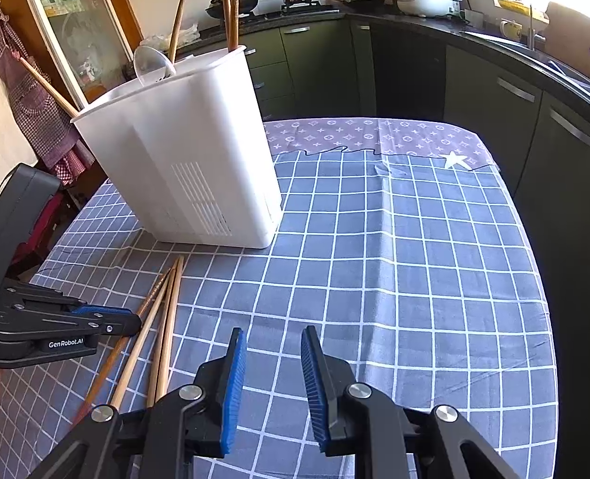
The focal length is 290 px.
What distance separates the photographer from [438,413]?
64 mm

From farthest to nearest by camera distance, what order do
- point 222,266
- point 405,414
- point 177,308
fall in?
point 222,266, point 177,308, point 405,414

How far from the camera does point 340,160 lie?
0.32m

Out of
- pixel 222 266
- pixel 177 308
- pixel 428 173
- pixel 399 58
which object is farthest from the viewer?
pixel 399 58

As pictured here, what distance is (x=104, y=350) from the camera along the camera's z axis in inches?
7.92

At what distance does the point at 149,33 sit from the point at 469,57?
1991 millimetres

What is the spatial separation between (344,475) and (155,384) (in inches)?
5.70

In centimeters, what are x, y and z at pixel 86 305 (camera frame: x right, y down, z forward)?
(-16.3, 4.9, 18.1)

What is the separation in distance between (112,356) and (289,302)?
0.16 meters

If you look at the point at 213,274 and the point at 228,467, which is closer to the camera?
the point at 228,467

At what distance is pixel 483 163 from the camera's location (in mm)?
290

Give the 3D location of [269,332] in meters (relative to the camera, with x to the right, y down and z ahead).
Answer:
(-0.017, 0.065, 0.196)

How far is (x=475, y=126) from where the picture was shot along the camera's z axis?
0.71 metres

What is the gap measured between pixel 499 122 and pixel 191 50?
1498mm

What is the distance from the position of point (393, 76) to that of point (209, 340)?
1.35 m

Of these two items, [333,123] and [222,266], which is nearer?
[222,266]

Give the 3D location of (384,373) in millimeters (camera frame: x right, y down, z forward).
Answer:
(58, 82, 162)

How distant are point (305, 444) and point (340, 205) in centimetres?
20.5

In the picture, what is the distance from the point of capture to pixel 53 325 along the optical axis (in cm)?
10.9

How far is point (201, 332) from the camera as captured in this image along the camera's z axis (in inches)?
8.00

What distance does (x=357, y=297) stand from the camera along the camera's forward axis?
203mm

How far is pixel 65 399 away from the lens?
168 millimetres

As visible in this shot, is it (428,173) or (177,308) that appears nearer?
(177,308)
